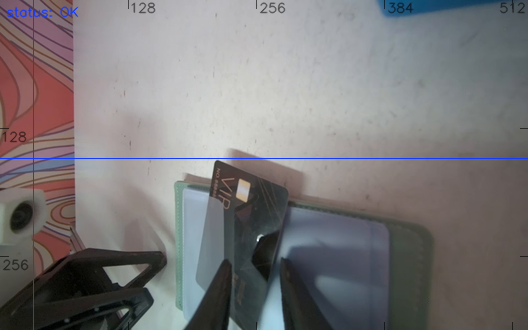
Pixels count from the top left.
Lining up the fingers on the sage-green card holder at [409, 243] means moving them 6.1 cm to the right and 3.0 cm up.
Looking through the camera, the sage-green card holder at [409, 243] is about 7.1 cm away.
